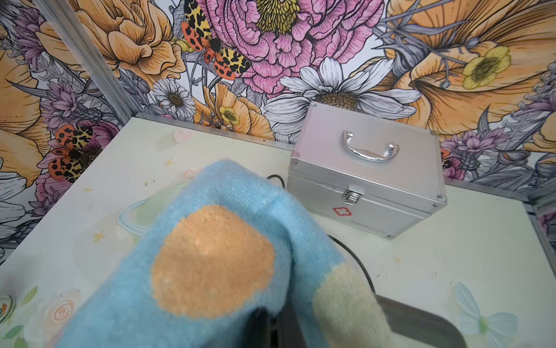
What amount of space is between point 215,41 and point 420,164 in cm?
46.0

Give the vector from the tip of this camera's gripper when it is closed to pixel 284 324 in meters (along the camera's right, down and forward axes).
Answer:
(0.003, -0.005, -0.028)

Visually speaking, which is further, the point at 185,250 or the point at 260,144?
the point at 260,144

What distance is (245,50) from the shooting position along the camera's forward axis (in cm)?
41.3

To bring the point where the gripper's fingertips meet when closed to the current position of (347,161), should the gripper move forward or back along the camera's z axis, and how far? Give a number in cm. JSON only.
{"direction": "forward", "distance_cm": 25.0}

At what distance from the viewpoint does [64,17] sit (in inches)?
16.97

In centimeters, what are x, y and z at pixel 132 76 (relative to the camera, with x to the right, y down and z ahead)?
(-38.7, -27.2, 53.6)

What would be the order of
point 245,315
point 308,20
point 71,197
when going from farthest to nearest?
point 71,197
point 308,20
point 245,315

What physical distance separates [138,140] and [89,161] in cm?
14.6

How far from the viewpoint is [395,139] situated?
14.54 inches

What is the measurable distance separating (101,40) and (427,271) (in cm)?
89.3

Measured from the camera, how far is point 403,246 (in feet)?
1.403

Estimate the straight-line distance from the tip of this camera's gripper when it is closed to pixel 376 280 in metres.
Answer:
0.387

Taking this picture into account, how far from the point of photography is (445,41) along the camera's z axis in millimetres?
327

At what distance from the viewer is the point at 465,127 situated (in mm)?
424

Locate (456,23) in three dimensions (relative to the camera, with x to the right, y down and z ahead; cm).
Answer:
(28.9, -23.3, 30.7)

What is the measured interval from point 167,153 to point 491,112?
0.752 metres

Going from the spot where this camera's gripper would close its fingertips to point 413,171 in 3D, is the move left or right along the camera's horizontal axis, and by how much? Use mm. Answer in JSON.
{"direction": "right", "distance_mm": 241}

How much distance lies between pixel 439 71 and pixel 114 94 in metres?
0.804

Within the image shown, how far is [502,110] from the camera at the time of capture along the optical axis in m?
0.382

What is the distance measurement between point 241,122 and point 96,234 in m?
0.428

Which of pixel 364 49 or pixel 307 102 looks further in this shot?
pixel 307 102

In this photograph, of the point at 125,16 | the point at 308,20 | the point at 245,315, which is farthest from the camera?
the point at 125,16

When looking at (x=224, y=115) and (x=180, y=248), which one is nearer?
(x=180, y=248)

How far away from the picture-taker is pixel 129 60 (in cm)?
49.9

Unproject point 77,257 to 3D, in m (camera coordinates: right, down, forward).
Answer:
(-0.411, 0.146, 0.407)

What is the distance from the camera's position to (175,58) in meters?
0.465
